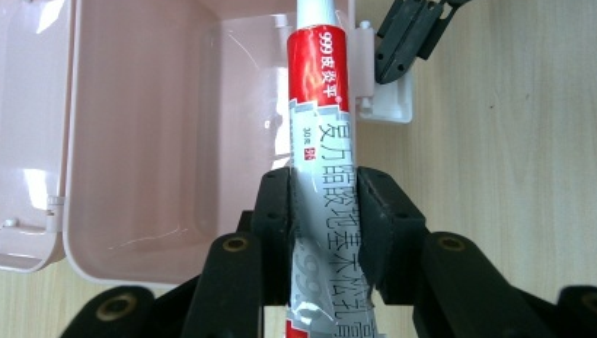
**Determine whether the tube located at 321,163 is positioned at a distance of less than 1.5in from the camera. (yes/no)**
no

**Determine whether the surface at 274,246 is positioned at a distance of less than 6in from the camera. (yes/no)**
yes

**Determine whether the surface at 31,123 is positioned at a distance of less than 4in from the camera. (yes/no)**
no

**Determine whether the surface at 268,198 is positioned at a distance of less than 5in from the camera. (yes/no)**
yes

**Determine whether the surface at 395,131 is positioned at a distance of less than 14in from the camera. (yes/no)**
yes

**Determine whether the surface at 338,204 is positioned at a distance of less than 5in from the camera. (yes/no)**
yes

